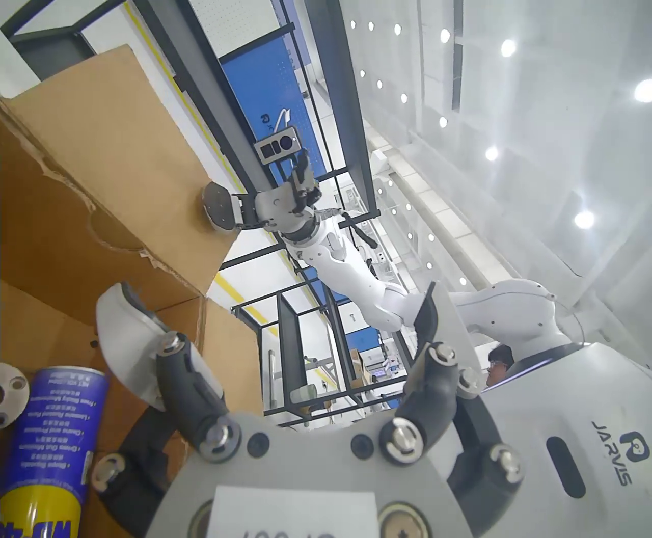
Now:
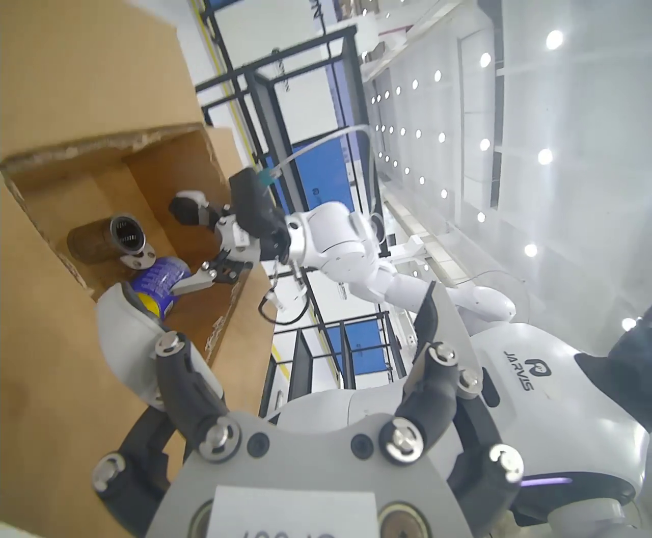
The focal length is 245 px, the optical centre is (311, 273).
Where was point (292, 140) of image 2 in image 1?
[219, 53]
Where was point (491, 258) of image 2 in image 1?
[453, 167]
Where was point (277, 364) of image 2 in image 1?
[262, 327]
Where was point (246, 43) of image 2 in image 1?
out of view
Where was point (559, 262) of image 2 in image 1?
[519, 164]
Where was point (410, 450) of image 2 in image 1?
on the gripper
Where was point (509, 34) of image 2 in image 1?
out of view
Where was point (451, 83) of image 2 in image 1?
out of view
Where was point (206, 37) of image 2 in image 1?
out of view
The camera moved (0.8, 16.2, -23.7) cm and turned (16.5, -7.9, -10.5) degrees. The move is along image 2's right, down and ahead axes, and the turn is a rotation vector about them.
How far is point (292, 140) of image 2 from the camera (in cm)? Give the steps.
Match in image 1: (219, 53)
Lens distortion: too large to triangulate
Depth by eye ~ 278.7 cm
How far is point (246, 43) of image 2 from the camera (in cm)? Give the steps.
Match in image 1: out of view, so can't triangulate
Depth by eye ~ 228.4 cm
